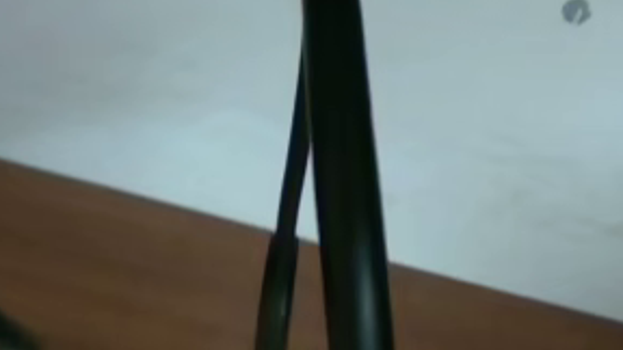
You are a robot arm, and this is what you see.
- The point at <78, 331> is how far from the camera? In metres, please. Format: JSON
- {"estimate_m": 0.608}
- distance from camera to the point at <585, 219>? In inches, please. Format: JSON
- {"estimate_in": 21.9}
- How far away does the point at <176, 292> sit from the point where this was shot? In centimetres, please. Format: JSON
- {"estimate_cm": 63.7}
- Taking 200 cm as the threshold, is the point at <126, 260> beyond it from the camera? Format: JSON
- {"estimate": false}
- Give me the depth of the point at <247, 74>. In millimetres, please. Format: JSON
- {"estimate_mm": 524}
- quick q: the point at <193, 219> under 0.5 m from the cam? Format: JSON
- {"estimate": false}
